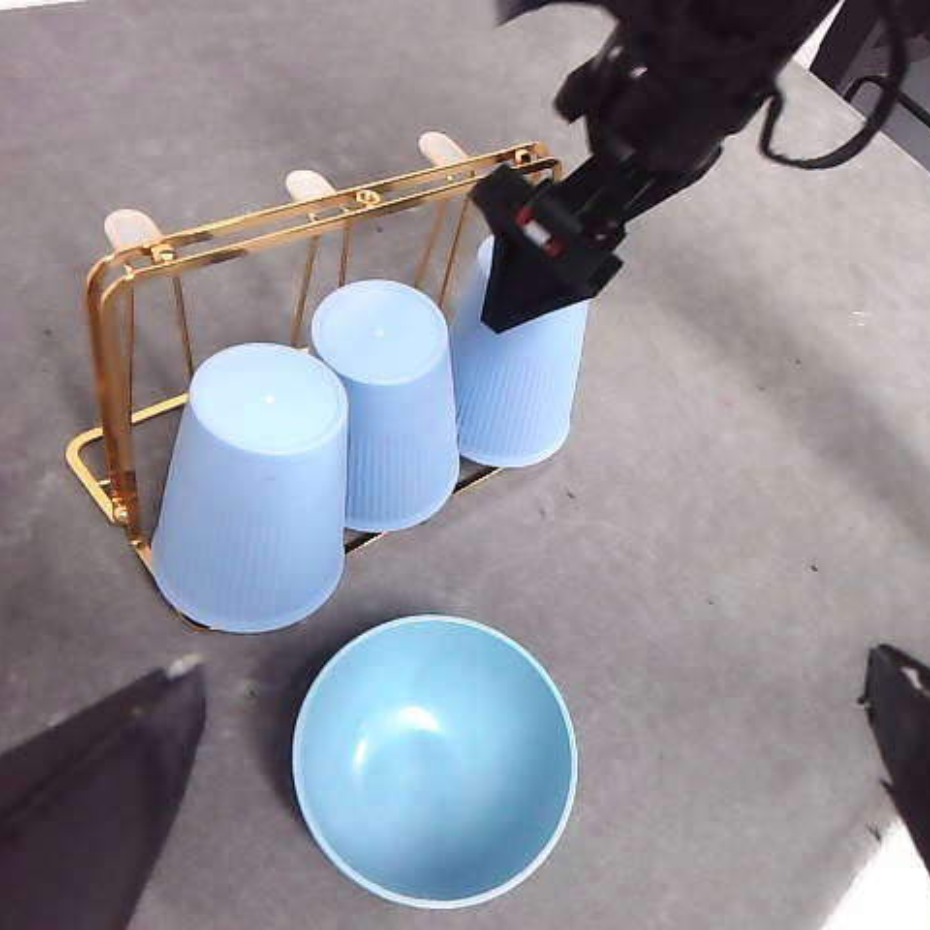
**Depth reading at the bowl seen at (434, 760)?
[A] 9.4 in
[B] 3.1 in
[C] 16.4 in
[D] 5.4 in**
[C] 16.4 in

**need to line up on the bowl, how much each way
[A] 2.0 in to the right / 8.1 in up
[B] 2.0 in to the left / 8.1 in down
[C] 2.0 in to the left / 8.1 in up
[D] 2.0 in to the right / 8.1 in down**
[B] 2.0 in to the left / 8.1 in down

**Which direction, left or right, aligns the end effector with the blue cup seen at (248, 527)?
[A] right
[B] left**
[B] left

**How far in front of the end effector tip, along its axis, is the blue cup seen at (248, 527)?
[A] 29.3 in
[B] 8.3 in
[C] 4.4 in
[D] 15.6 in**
[B] 8.3 in

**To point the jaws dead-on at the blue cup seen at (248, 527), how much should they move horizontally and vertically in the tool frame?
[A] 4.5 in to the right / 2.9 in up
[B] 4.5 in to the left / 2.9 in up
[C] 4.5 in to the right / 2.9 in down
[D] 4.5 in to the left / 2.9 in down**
[D] 4.5 in to the left / 2.9 in down

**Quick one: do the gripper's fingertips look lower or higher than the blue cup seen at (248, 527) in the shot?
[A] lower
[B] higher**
[A] lower

